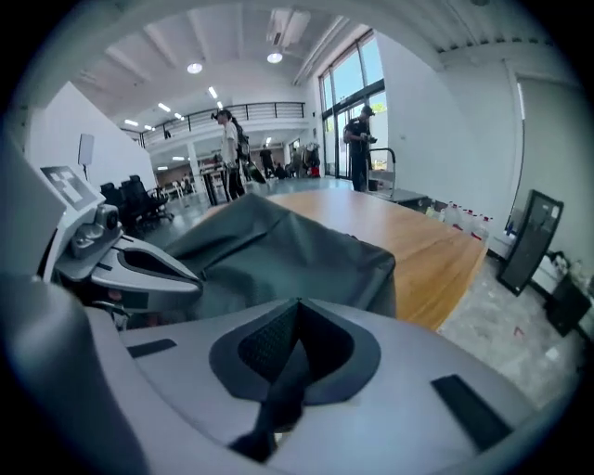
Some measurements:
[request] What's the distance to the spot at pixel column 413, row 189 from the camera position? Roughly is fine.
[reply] approximately 7 feet
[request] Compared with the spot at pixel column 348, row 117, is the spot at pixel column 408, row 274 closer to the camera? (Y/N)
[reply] Y
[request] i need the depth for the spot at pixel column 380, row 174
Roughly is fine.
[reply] approximately 5 feet
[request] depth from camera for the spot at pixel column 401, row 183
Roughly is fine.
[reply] approximately 8 feet
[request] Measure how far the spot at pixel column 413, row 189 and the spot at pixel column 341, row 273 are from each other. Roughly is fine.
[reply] approximately 10 feet
